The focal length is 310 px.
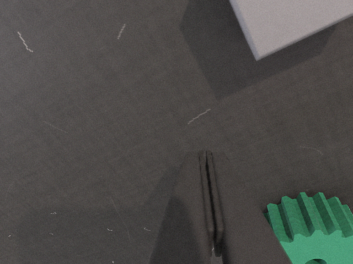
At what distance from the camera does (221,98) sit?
0.396 ft

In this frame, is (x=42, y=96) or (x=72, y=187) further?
(x=72, y=187)

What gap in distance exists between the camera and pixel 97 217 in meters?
0.161

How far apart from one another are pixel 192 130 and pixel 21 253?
131 mm

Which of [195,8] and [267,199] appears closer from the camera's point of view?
[195,8]

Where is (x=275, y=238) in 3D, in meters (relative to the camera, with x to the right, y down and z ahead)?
(0.025, 0.027, 0.080)

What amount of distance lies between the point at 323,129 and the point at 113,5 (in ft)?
0.306

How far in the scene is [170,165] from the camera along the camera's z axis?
0.459ft

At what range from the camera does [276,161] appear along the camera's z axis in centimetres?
13.7

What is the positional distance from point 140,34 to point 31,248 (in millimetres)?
141

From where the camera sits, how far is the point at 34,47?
0.369 ft

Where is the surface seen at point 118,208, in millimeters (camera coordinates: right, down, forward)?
(-29, 38, 157)

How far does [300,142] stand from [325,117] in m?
0.014

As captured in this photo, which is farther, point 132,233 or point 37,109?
point 132,233

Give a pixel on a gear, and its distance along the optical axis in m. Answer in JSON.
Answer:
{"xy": [313, 229], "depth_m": 0.129}

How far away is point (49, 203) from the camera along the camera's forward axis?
157mm

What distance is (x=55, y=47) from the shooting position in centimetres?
11.2

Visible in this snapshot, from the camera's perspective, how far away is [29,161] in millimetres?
142
